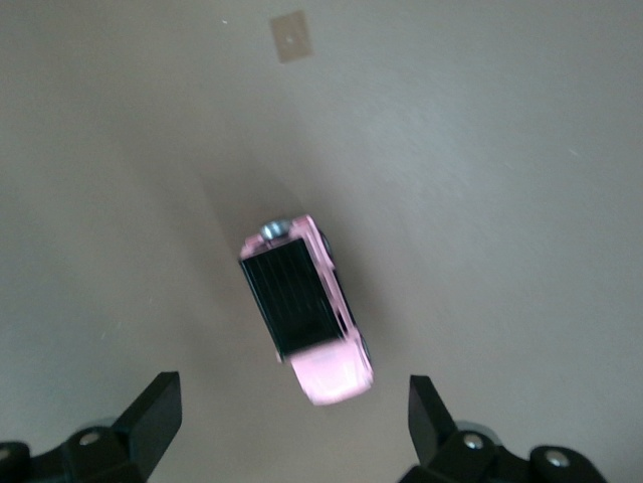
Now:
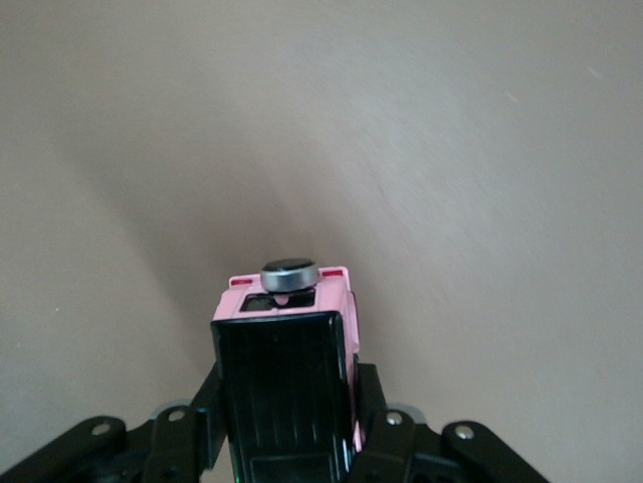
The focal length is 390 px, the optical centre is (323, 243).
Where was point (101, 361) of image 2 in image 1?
[183, 340]
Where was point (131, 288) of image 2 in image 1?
[209, 287]
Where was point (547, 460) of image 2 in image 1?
[516, 434]
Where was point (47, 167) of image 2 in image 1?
[152, 194]
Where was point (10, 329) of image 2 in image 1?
[116, 312]
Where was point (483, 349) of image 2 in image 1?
[473, 348]
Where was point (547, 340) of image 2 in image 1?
[521, 345]
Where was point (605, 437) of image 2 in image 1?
[561, 419]
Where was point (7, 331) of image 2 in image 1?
[114, 314]
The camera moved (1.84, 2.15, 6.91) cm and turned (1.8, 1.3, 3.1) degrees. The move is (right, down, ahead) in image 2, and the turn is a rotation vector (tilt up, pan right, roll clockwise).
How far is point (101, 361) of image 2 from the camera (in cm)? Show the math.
Same point in image 1: (183, 340)
Lens distortion: small
Corrected for the turn = (183, 340) rotated by (-1.8, -1.3, -3.1) degrees = (178, 362)
Parallax in x = 178 − 101 = 77 px
Pixels from centre = 178 − 323 = -145 px
Depth = (focal length × move right − pixels from centre × move ahead) / parallax = (390 × 1.84 − (-145) × 6.91) / 77 = (717.6 − (-1001.95)) / 77 = 1719.55 / 77 = 22.3 cm
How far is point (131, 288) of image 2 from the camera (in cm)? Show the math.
Same point in image 1: (209, 287)
Lens distortion: small
Corrected for the turn = (209, 287) rotated by (-1.8, -1.3, -3.1) degrees = (202, 306)
Parallax in x = 202 − 131 = 71 px
Pixels from centre = 202 − 323 = -121 px
Depth = (focal length × move right − pixels from centre × move ahead) / parallax = (390 × 1.84 − (-121) × 6.91) / 71 = (717.6 − (-836.11)) / 71 = 1553.71 / 71 = 21.9 cm
